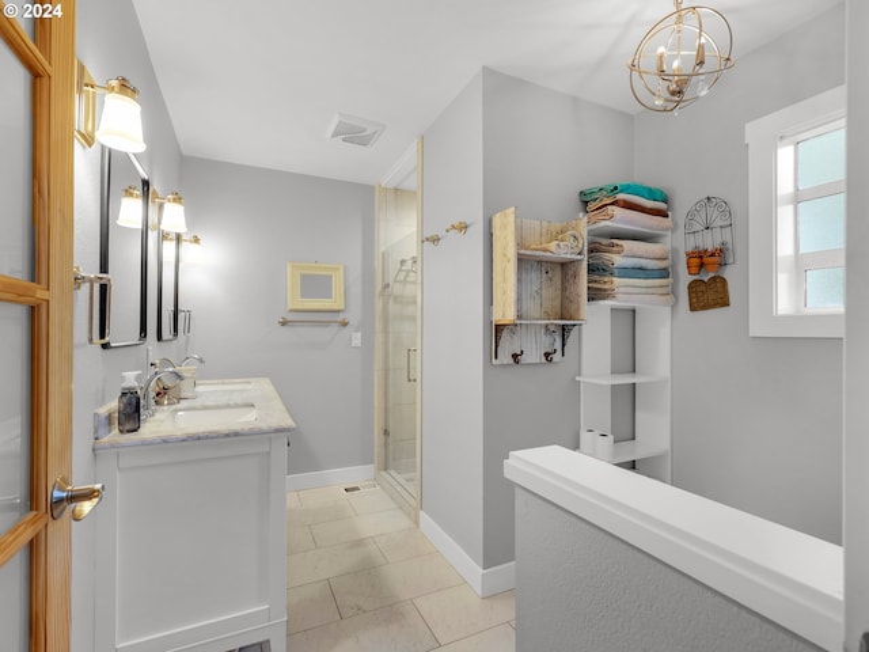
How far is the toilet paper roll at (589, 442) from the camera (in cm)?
222.9
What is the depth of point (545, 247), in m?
1.98
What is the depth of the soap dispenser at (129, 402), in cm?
146.3
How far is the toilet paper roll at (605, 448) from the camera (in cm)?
218.0
